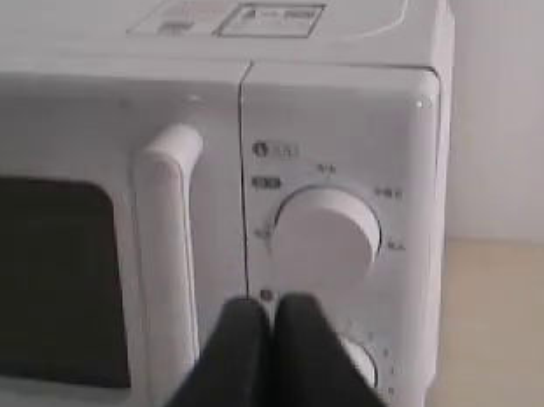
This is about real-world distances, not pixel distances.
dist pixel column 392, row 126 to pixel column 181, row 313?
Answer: approx 12.1 cm
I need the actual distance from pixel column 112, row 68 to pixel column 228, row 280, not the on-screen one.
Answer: The distance is about 10.8 cm.
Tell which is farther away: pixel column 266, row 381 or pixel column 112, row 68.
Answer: It would be pixel column 112, row 68.
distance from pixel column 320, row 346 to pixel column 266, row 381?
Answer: My estimate is 0.8 cm.
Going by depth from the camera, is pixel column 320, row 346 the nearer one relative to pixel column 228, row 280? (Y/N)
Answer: Y
